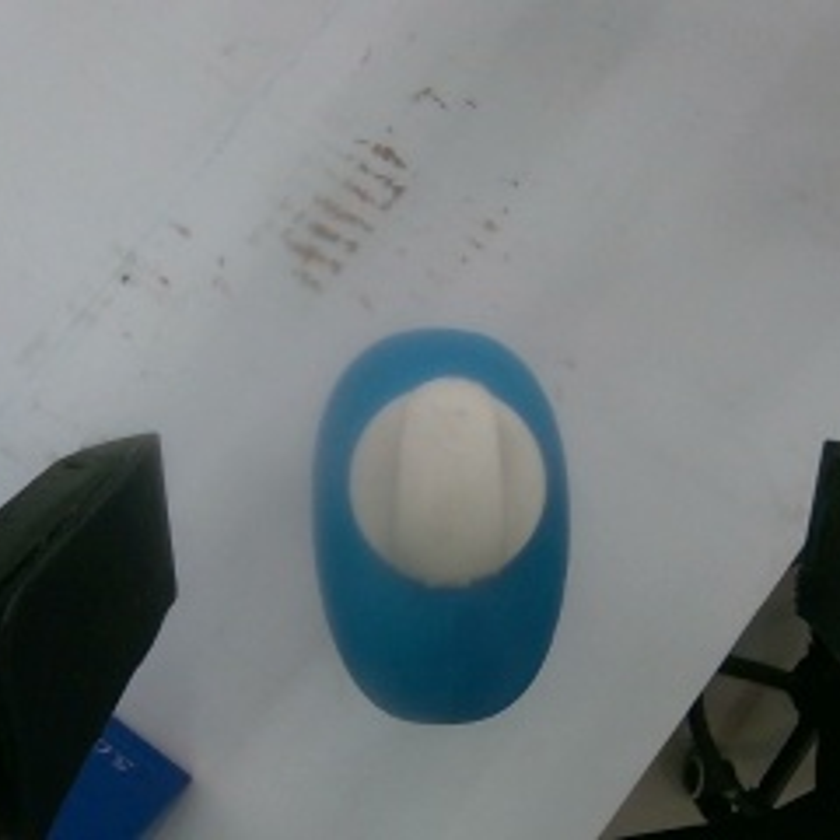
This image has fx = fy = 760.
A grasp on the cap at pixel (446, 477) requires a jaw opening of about 3 cm.
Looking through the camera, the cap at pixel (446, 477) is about 12 cm away.
